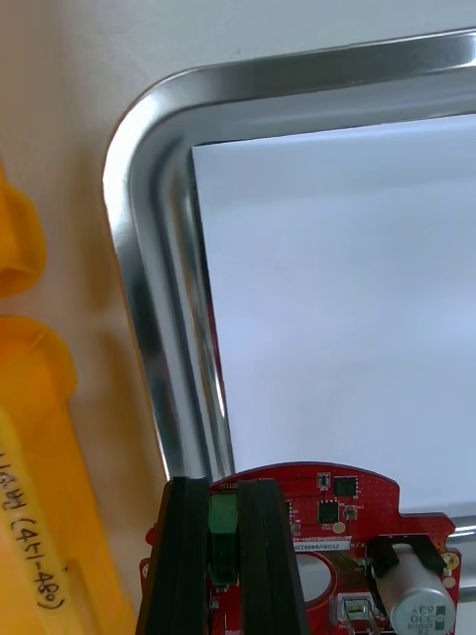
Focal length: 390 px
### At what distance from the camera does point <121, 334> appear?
7.3 inches

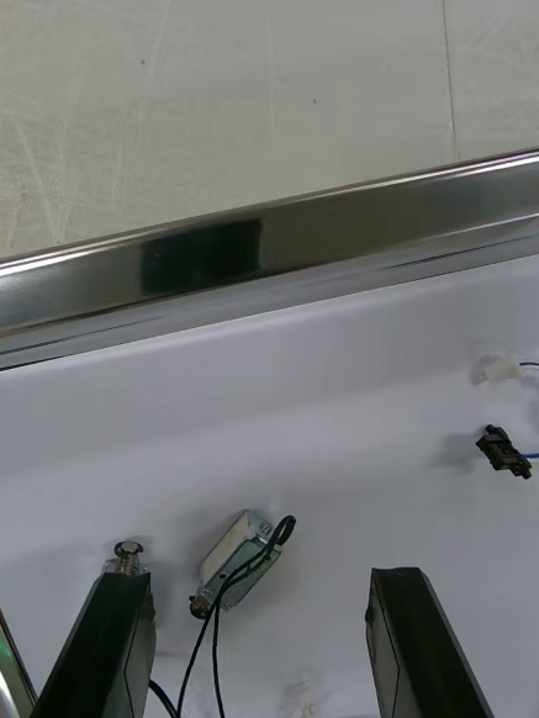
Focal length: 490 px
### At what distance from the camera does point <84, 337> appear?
3.9 inches

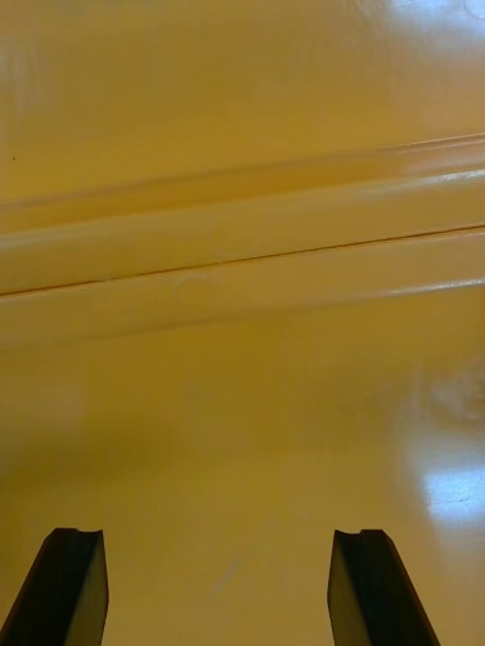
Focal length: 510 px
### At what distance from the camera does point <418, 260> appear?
5.1 inches

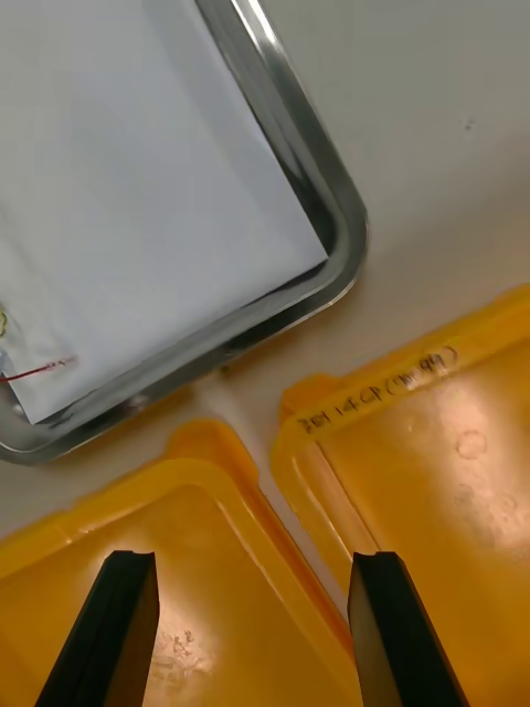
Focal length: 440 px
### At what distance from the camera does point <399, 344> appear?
10.3 inches

